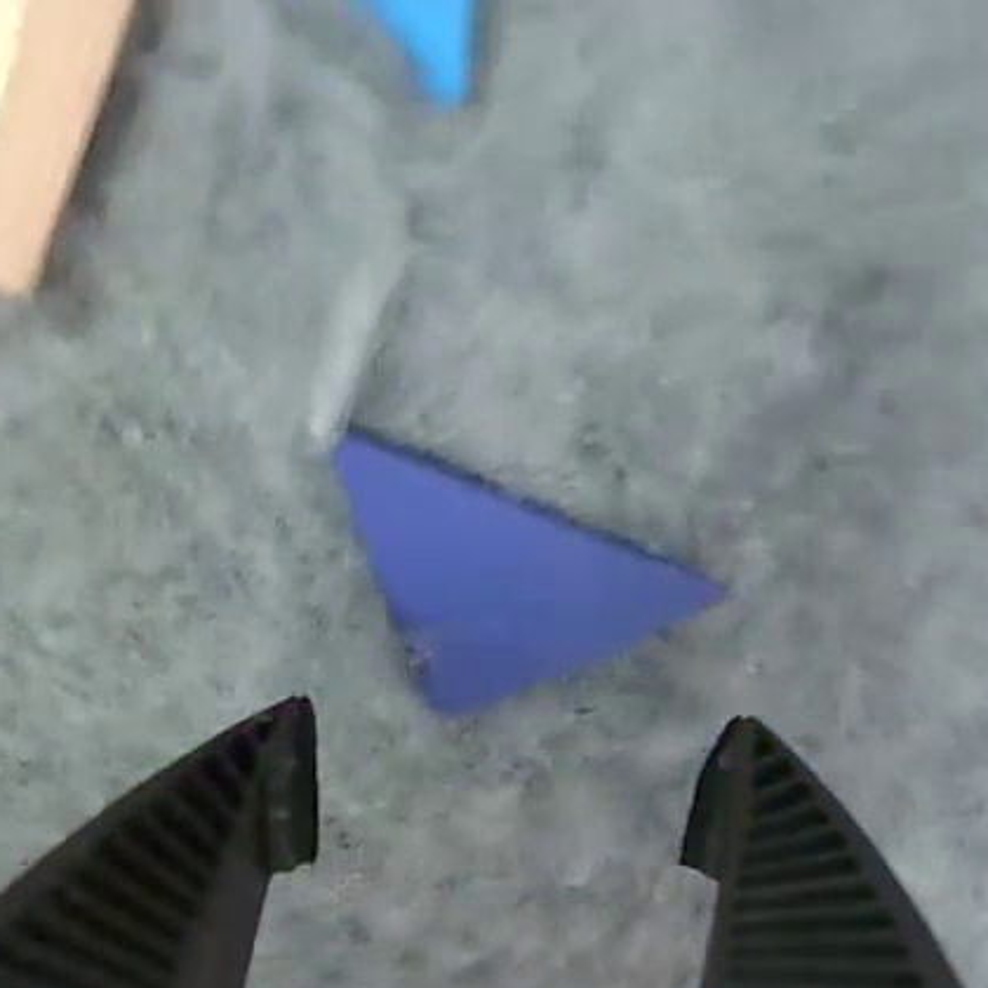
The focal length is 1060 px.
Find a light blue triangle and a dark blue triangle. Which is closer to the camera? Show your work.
Light blue triangle: at (431, 36), depth ≈ 12.9 cm
Dark blue triangle: at (521, 589), depth ≈ 15.6 cm
Compare the depths: 12.9 < 15.6
Answer: light blue triangle
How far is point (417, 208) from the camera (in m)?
0.14
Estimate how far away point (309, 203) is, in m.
0.14
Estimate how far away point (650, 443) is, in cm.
16.0
